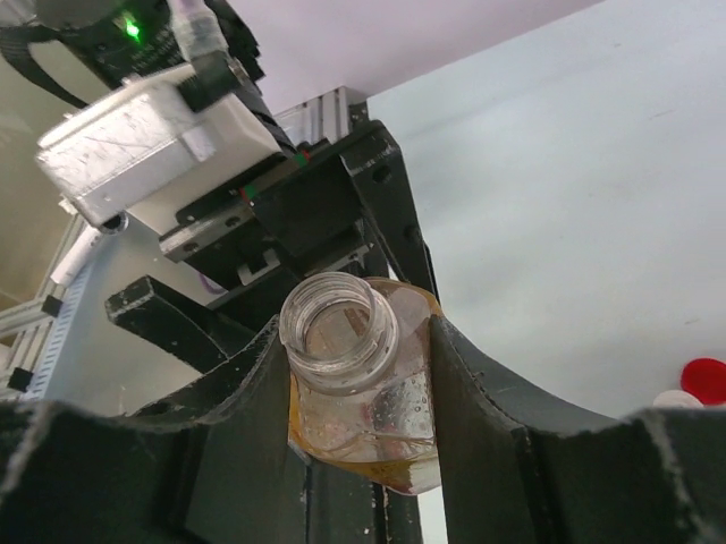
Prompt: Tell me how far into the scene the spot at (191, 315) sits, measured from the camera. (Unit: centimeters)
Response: Estimated at 18.2 centimeters.

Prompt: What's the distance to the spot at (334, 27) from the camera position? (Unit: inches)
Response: I'd say 25.7 inches.

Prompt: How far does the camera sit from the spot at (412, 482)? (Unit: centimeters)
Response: I'd say 16.8 centimeters.

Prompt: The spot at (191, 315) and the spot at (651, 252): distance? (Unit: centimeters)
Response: The distance is about 37.9 centimeters.

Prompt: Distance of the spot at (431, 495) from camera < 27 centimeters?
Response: Nope.

